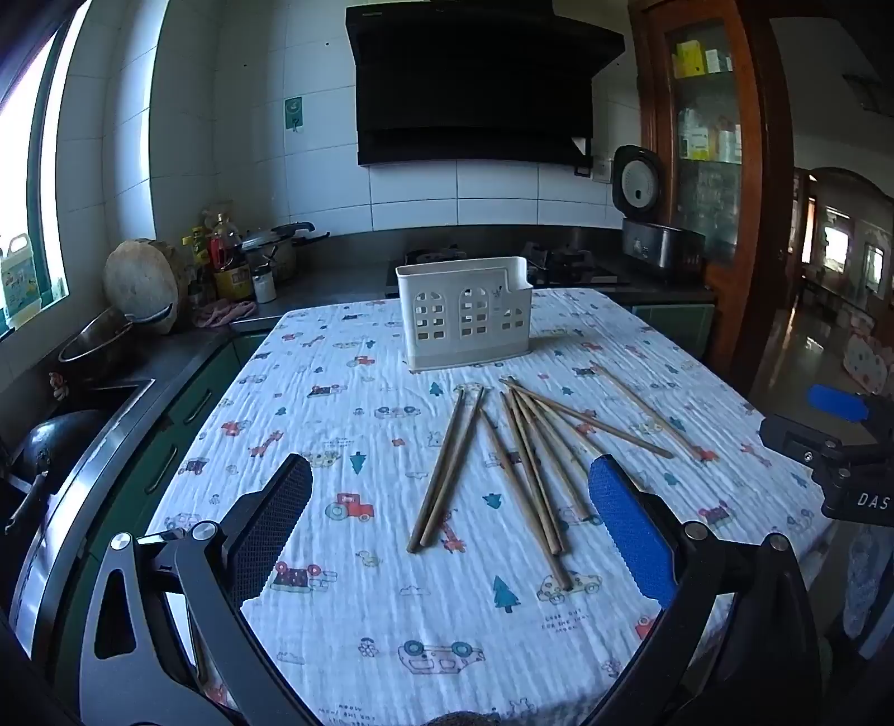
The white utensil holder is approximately 19.0 cm in width.
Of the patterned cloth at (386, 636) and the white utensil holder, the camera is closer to the patterned cloth.
